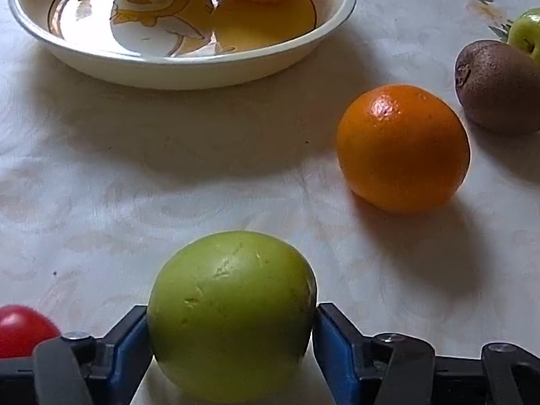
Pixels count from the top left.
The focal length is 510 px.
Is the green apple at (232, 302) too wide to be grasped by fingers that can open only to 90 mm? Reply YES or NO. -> NO
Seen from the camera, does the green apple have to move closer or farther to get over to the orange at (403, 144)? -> farther
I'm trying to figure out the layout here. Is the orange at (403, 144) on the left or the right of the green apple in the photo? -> right
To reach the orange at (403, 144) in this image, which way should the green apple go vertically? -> up
